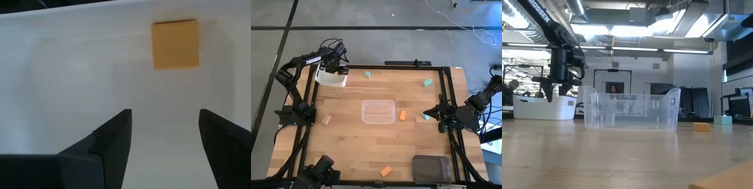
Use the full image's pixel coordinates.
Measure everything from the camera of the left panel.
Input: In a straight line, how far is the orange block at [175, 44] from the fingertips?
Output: 1.9 in
